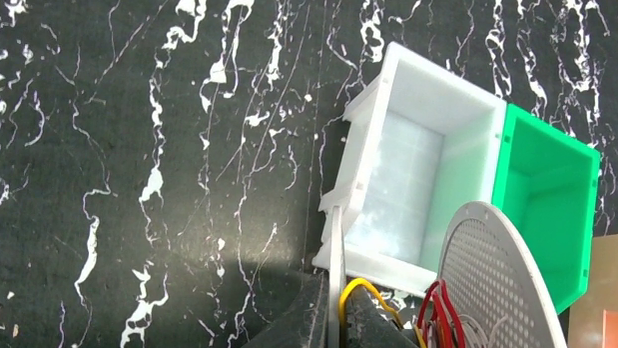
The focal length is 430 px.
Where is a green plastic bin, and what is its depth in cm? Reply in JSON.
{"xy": [548, 164], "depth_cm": 44.2}
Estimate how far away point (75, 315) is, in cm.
30.1
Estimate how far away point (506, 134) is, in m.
0.372
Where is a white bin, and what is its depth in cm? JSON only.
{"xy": [425, 117], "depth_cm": 41.4}
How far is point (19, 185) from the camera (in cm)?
29.7
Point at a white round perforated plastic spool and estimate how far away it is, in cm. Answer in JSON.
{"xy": [489, 274], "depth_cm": 16.3}
